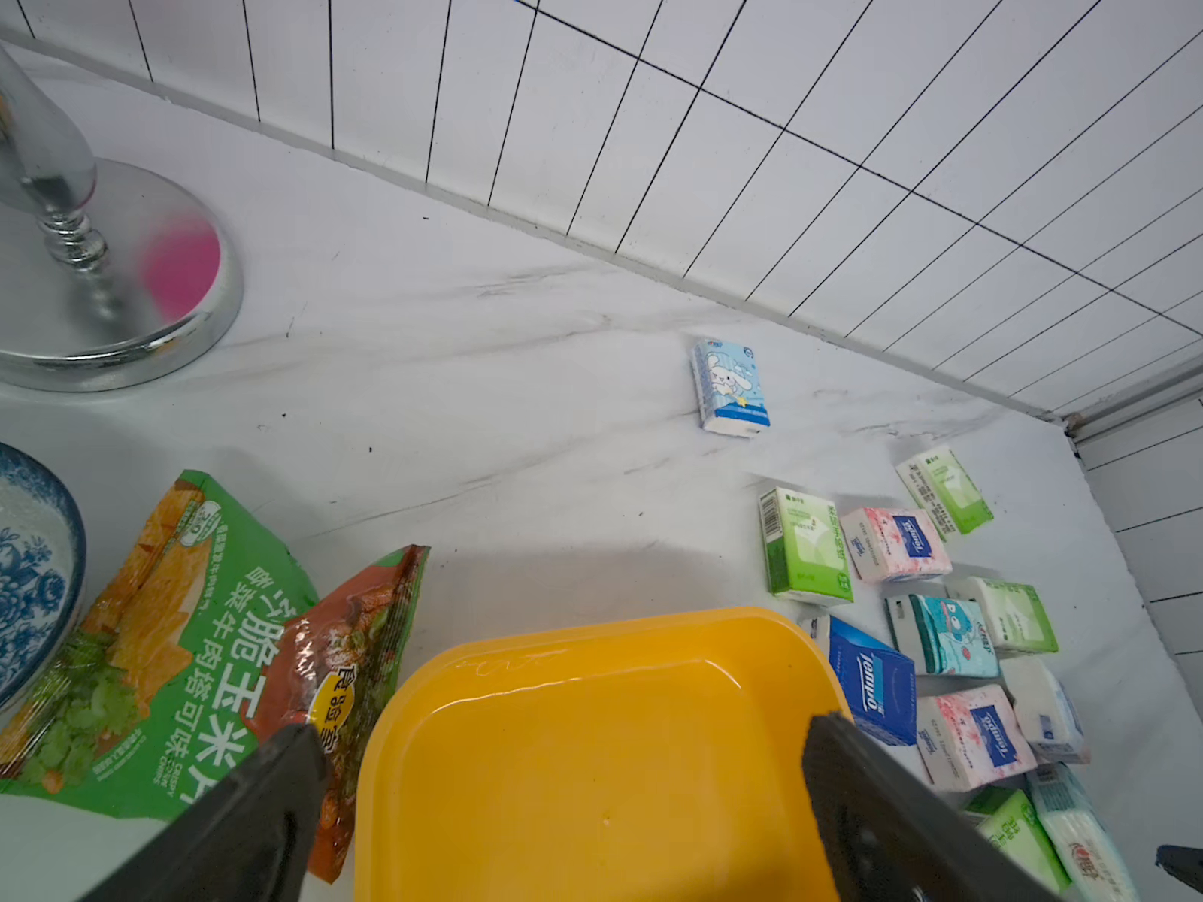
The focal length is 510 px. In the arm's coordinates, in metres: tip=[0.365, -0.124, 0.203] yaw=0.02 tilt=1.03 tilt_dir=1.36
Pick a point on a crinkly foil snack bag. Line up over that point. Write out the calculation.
Crinkly foil snack bag: at (178, 647)
Going straight down, the gripper lands at: (412, 754)
Gap right in the image ≈ -0.098 m
Gap up in the image ≈ 0.032 m
Image right, in the arm's axes = (cos(yaw), sin(yaw)) = (cos(0.02), sin(0.02)) = (1.000, 0.020)
Image up, in the arm's axes = (-sin(yaw), cos(yaw)) = (-0.020, 1.000)
Move = gap right · image right + gap up · image up = -0.098 · (1.000, 0.020) + 0.032 · (-0.020, 1.000) = (-0.099, 0.030) m
New position = tip + move = (0.365, -0.124) + (-0.099, 0.030) = (0.266, -0.094) m
Length of the move = √((-0.099)² + 0.030²) = 0.103 m
Lined up already (within 0.02 m)? 0.103 ≥ 0.02, so no
